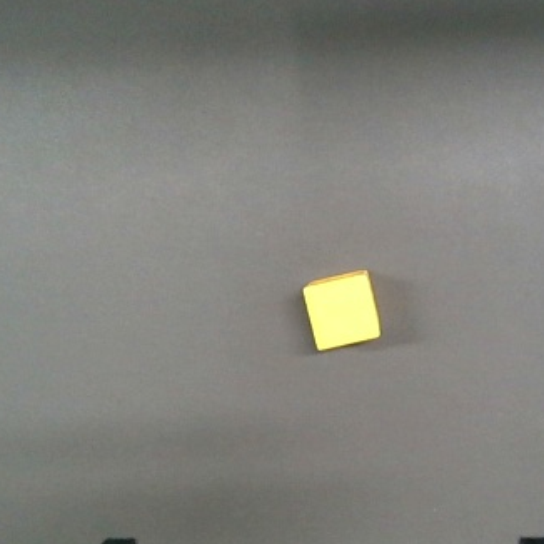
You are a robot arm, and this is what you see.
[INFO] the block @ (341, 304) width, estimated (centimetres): 5
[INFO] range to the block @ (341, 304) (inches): 19
